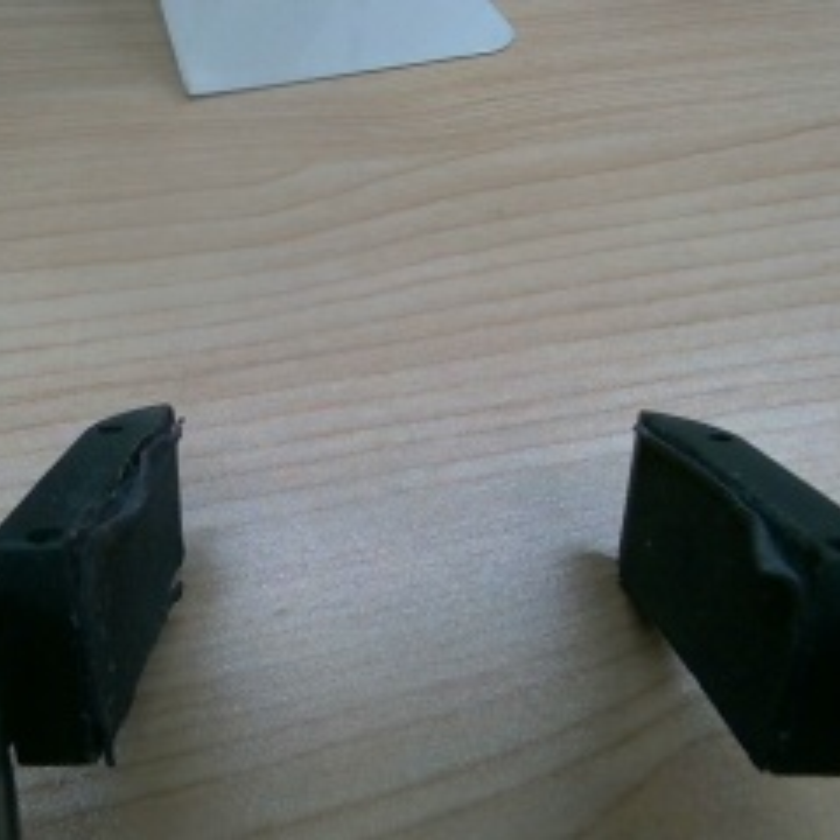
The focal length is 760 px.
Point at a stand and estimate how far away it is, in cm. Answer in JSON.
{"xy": [330, 40], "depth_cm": 18.6}
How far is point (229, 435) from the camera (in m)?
0.120
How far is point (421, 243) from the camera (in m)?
0.145
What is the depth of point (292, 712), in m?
0.096
